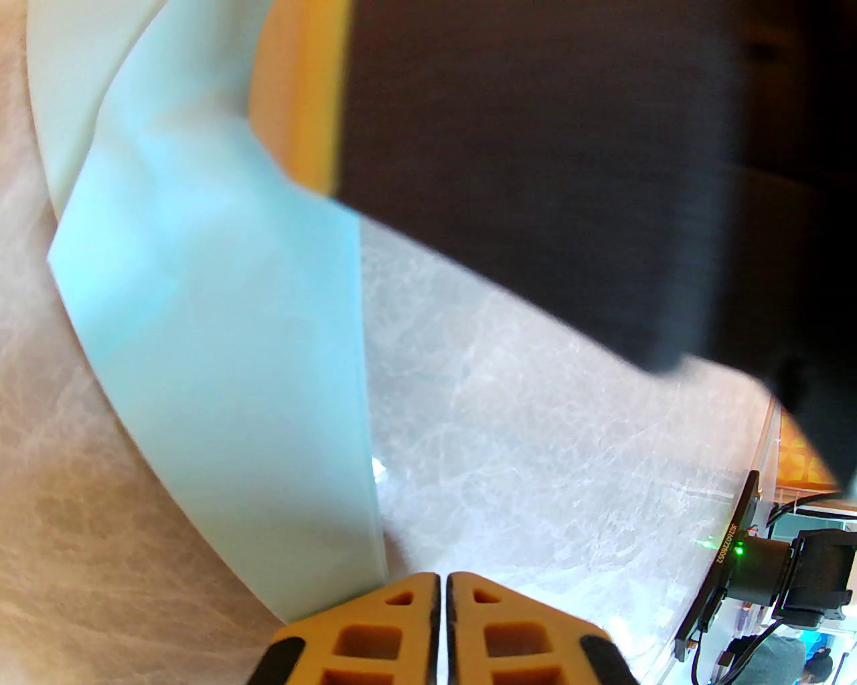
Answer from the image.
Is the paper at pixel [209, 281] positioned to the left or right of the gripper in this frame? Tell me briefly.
Left, no doubt.

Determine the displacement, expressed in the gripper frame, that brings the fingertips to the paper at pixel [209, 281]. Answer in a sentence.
It's 1.2 inches left, 2.5 inches up and 0.2 inches forward in the gripper's frame.

